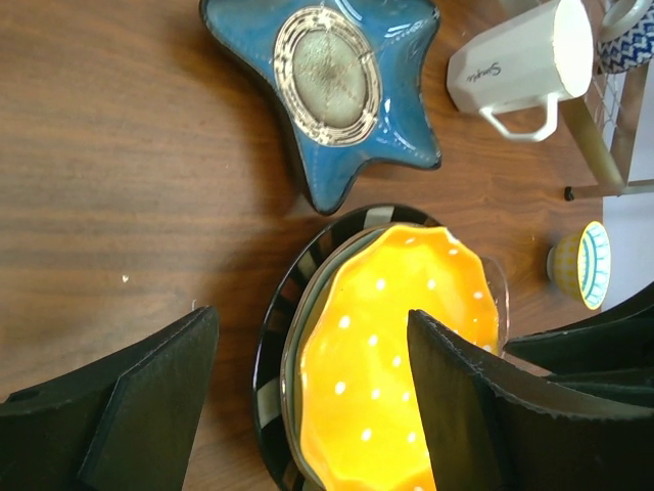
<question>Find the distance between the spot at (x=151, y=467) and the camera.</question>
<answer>It's about 94 millimetres away.</answer>
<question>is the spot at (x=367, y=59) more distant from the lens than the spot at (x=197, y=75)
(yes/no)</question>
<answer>yes</answer>
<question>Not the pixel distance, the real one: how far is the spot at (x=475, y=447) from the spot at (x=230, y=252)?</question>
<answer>Estimated: 214 millimetres.</answer>
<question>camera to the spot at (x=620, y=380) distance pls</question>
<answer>It's about 247 millimetres away.</answer>
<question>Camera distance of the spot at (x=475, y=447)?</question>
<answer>80 millimetres.</answer>
